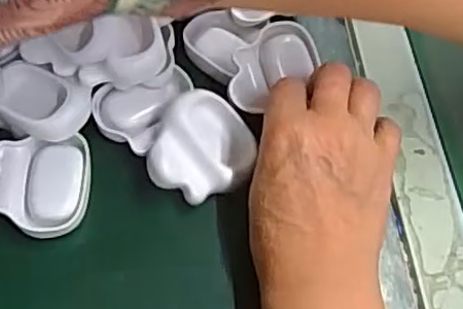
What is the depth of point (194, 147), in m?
0.368
